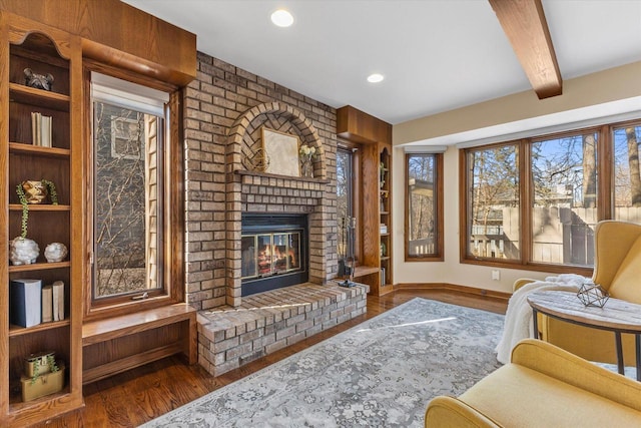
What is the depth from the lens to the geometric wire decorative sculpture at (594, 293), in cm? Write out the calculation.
Opposite edges: (576, 295), (608, 295)
Real size across the view ~ 20.7 cm
Size in the image = 608 - 576 = 32 px
Focal length ~ 300 px
Distance from the camera = focal length * real size / size in the image = 300 * 20.7 / 32 = 194.1 cm
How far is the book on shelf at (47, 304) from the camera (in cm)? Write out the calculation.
Opposite edges: (46, 285), (47, 322)
Real size across the view ~ 21.9 cm
Size in the image = sqrt((47 - 46)**2 + (322 - 285)**2) = 37 px
Distance from the camera = focal length * real size / size in the image = 300 * 21.9 / 37 = 177.6 cm
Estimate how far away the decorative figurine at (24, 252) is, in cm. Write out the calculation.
Opposite edges: (9, 250), (39, 250)
Real size across the view ~ 17.3 cm
Size in the image = 39 - 9 = 30 px
Distance from the camera = focal length * real size / size in the image = 300 * 17.3 / 30 = 173.0 cm
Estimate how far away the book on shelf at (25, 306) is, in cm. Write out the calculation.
Opposite edges: (25, 279), (25, 327)
Real size across the view ~ 27.8 cm
Size in the image = 327 - 279 = 48 px
Distance from the camera = focal length * real size / size in the image = 300 * 27.8 / 48 = 173.8 cm
